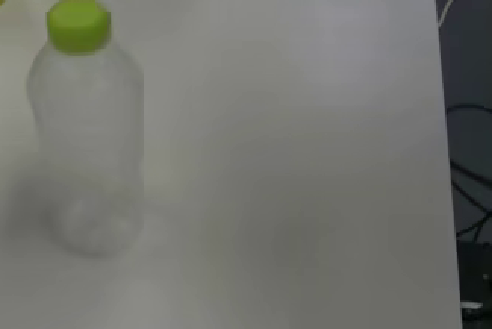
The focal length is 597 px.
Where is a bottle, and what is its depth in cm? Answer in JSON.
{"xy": [87, 132], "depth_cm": 32.8}
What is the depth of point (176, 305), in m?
0.428
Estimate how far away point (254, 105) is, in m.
0.535
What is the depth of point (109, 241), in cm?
44.8
